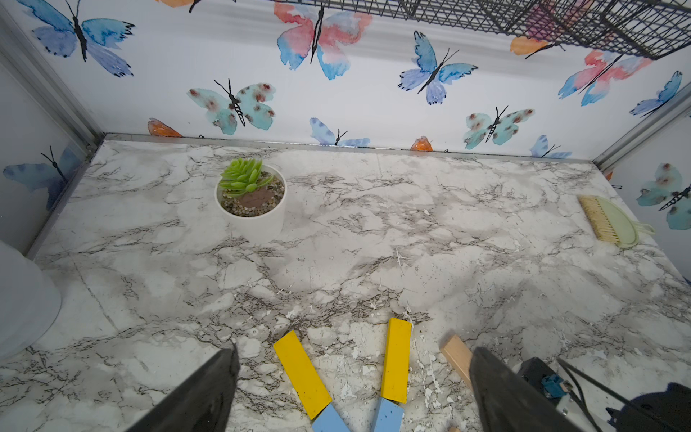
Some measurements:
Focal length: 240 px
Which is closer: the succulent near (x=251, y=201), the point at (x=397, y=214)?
the succulent near (x=251, y=201)

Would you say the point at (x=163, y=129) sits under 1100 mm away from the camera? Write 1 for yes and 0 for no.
1

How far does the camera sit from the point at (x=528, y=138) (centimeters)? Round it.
59 cm

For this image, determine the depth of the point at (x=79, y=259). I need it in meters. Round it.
0.33 m

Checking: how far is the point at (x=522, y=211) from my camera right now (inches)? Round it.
20 in

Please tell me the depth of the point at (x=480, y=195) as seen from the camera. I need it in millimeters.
511 mm

